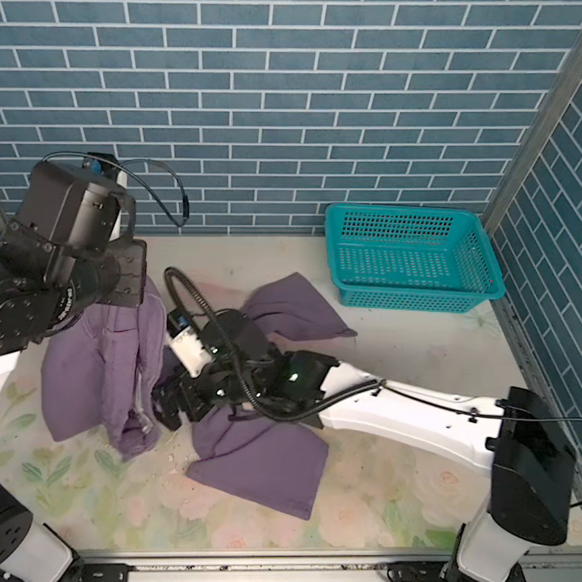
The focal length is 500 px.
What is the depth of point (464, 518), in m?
0.828
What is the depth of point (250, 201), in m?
1.189
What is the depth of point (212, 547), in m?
0.798
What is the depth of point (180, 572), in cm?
78.5
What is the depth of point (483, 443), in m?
0.457
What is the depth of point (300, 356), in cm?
60.4
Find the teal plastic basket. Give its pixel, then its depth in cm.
(381, 258), 118.9 cm
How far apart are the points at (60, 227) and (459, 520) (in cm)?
81.4
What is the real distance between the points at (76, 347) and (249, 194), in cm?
62.6
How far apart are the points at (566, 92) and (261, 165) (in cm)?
60.8
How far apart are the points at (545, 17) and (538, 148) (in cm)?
27.2
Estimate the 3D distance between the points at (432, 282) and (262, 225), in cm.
42.1
